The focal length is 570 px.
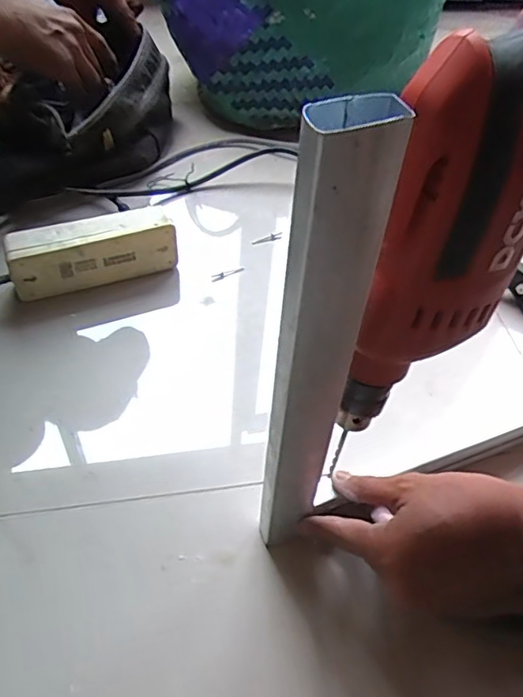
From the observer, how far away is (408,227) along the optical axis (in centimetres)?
23.8

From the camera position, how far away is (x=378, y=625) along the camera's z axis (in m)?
0.383

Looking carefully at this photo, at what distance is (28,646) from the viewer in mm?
366

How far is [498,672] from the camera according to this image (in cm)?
36.2

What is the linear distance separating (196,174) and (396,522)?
1.646 ft

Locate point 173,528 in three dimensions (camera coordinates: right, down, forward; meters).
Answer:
(-0.065, 0.133, 0.421)

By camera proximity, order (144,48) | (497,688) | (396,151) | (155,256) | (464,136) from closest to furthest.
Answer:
(396,151), (464,136), (497,688), (155,256), (144,48)

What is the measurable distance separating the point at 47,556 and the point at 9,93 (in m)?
0.578

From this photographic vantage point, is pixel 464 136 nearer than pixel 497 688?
Yes

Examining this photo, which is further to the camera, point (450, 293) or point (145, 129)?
point (145, 129)

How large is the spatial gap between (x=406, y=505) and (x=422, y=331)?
0.129 meters

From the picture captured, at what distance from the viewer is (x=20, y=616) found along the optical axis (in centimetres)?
37.8

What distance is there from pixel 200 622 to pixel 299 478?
12.5 cm

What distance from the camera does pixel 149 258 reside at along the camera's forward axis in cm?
57.9

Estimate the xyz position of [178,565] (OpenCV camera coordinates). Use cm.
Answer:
(-5.8, 15.4, 40.4)

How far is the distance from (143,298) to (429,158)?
415 millimetres

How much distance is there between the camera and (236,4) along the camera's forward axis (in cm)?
71.8

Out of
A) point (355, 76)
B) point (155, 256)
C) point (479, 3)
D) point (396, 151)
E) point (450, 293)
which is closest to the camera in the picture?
point (396, 151)

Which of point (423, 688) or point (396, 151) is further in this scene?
point (423, 688)

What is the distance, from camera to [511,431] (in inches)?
17.97

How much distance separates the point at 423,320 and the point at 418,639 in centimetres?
23.4

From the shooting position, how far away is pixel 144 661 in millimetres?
367

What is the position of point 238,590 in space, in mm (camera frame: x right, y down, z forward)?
(-16, 168, 394)
